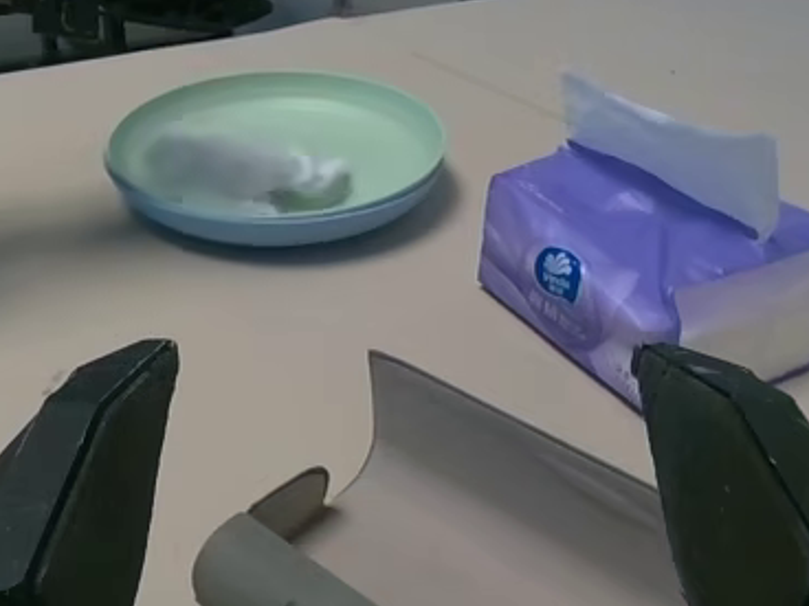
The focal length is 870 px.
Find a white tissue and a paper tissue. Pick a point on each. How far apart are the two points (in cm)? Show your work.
White tissue: at (726, 170), depth ≈ 31.0 cm
Paper tissue: at (654, 231), depth ≈ 33.7 cm
Offset in the image plane ≈ 2.6 cm
Depth offset = 33.7 - 31.0 = 2.7 cm
Straight-line distance = √(offset in the image plane² + depth offset²) = √(2.6² + 2.7²) = 3.7 cm
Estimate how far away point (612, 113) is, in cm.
34.5
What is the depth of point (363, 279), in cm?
41.4
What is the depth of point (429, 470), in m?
0.29
